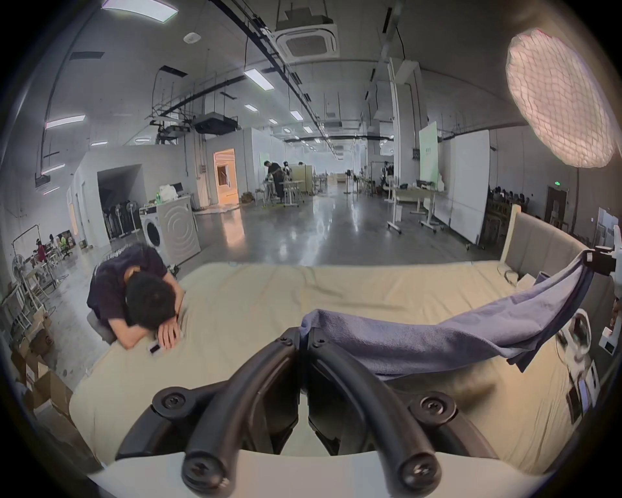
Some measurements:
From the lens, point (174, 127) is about 4.445 m away.
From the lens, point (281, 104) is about 5.580 m away.
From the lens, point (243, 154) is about 6.165 m away.
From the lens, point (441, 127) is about 4.310 m away.
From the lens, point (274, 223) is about 3.770 m away.
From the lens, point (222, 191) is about 6.855 m away.
